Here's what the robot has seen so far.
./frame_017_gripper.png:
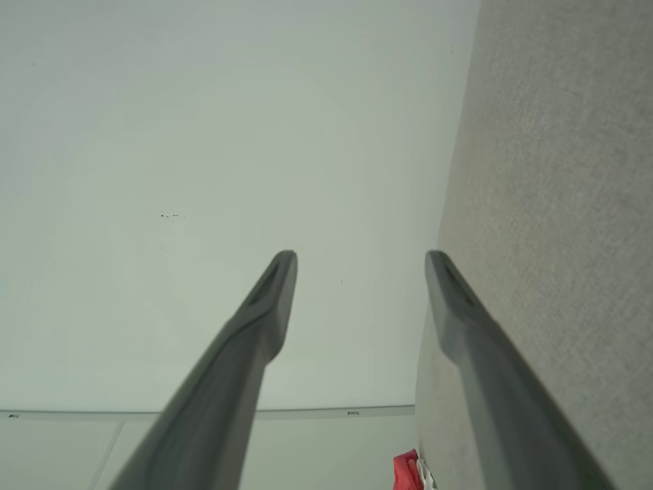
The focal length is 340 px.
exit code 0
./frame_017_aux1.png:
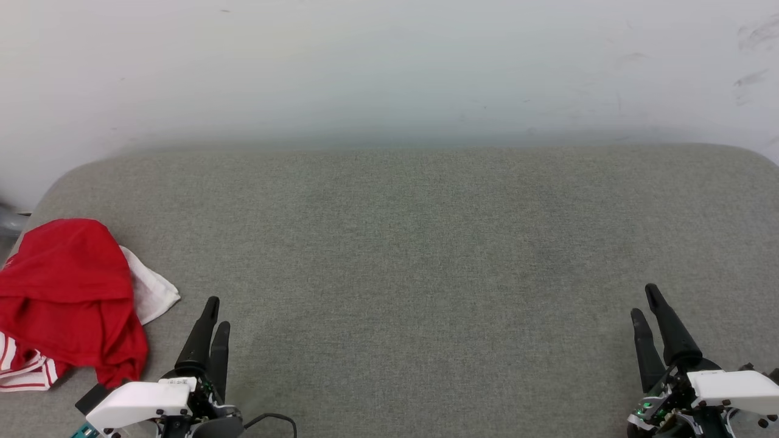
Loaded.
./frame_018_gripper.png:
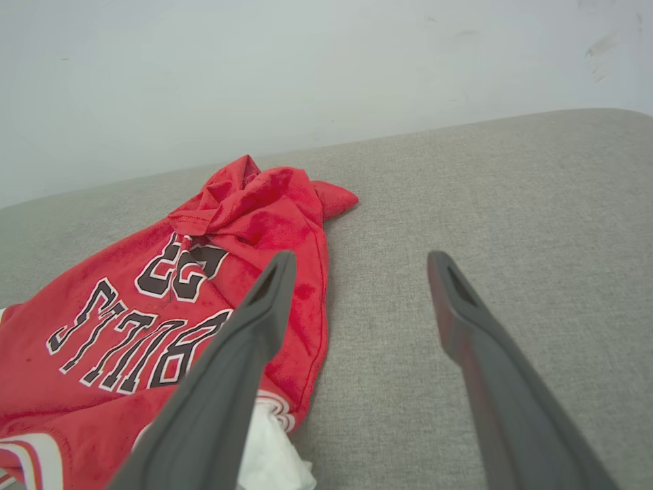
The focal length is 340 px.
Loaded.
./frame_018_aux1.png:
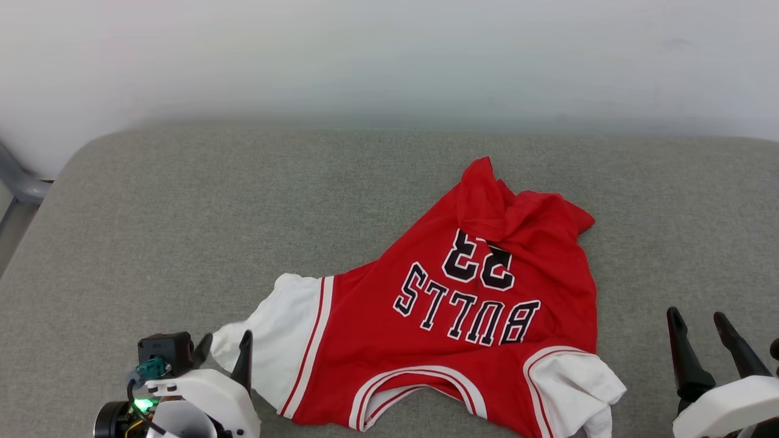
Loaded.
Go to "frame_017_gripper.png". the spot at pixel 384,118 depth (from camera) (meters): 0.551
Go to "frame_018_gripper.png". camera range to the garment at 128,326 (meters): 0.263
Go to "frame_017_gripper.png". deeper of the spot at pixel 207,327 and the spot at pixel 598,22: spot at pixel 207,327
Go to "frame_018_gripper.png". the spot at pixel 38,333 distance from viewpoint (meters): 0.284
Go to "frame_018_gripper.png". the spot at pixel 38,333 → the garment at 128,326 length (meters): 0.090
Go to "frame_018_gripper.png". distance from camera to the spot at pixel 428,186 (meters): 0.317
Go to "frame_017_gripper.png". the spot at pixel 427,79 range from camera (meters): 0.512
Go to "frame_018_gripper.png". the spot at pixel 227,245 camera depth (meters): 0.279
